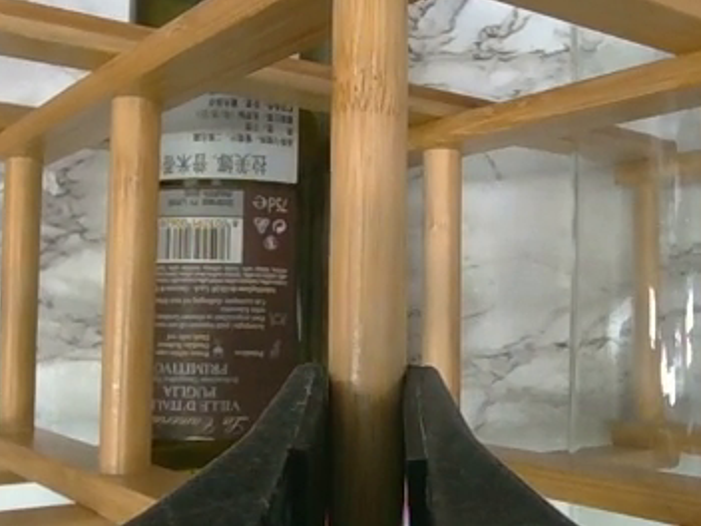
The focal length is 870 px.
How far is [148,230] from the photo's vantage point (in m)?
0.23

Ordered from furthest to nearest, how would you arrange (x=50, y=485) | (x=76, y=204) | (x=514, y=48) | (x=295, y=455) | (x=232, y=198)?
(x=76, y=204) > (x=514, y=48) > (x=232, y=198) > (x=50, y=485) > (x=295, y=455)

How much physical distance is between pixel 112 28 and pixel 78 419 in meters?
0.23

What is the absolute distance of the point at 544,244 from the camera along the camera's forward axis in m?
0.36

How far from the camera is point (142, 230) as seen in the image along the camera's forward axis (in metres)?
0.22

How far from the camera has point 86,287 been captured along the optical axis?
40.0 cm

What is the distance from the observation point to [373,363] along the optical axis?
0.444ft

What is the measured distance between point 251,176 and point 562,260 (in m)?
0.15

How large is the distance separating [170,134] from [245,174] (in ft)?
0.09

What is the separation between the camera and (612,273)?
34.2 centimetres

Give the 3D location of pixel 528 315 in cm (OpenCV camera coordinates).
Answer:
(7.6, 2.2, 36.1)

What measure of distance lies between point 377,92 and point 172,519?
7.9cm

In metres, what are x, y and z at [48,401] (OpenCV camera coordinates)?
(-0.136, 0.063, 0.400)

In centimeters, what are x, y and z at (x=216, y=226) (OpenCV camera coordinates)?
(-4.1, -1.1, 26.9)

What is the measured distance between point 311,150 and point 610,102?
3.96 inches

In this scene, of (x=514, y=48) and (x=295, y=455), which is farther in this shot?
(x=514, y=48)

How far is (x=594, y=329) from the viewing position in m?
0.34

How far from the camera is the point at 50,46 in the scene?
215mm

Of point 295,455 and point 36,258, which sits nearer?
point 295,455

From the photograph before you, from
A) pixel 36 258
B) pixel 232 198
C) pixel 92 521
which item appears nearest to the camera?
pixel 92 521

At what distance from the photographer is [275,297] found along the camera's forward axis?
271 millimetres

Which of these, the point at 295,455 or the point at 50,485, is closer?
the point at 295,455

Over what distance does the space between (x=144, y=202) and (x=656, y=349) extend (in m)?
0.20
